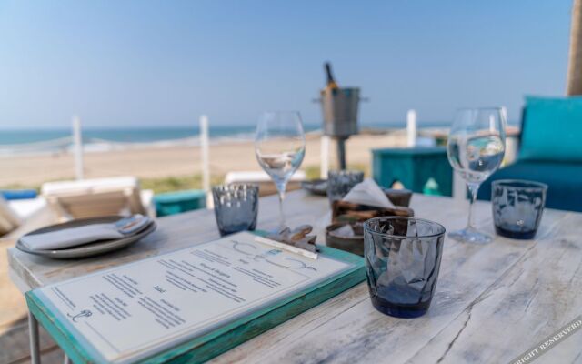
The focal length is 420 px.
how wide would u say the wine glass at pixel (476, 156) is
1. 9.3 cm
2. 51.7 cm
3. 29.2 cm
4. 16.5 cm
1
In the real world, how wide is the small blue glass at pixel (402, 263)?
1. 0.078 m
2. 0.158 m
1
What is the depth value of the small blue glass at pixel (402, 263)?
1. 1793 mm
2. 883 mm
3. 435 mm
3
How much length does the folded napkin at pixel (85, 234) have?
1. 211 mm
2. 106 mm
1
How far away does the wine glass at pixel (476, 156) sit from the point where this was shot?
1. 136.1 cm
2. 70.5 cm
2
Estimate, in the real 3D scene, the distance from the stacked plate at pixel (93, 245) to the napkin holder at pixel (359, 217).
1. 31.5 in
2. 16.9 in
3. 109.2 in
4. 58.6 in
2
